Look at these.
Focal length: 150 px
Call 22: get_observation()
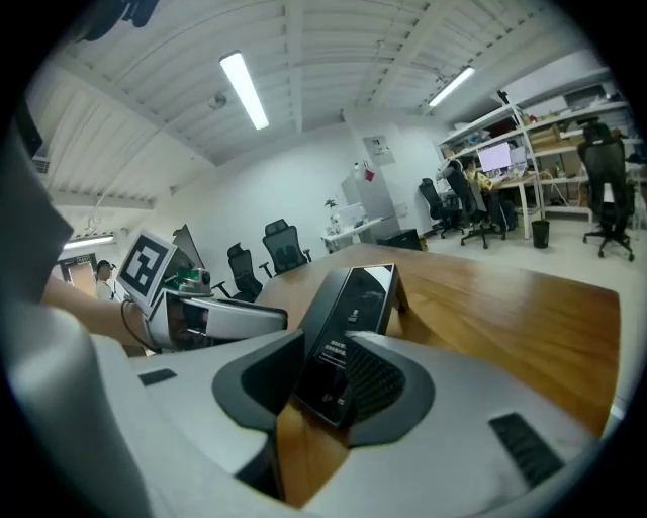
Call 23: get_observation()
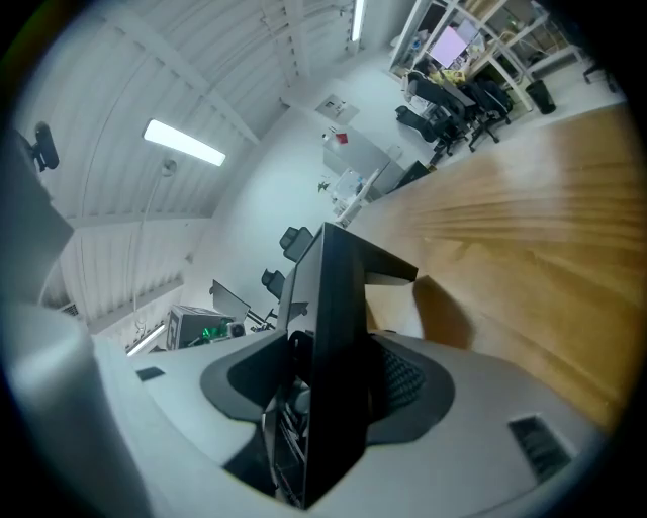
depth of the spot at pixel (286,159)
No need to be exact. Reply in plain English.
From the viewpoint of this photo, the spot at pixel (286,159) is 2.2 metres away.

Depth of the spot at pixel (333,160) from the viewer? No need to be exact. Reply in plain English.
Measured from the camera, the spot at pixel (333,160) is 1.9 metres away.

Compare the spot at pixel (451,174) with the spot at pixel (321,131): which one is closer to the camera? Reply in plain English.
Between the spot at pixel (451,174) and the spot at pixel (321,131), the one more in the foreground is the spot at pixel (451,174).

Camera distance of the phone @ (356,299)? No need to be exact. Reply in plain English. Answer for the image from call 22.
The z-distance from the camera to the phone @ (356,299) is 0.2 metres.

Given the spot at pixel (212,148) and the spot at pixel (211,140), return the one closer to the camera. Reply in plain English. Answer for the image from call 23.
Between the spot at pixel (212,148) and the spot at pixel (211,140), the one that comes first in depth is the spot at pixel (212,148).

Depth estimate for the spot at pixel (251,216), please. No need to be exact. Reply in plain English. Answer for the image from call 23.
The spot at pixel (251,216) sits 2.4 metres from the camera.

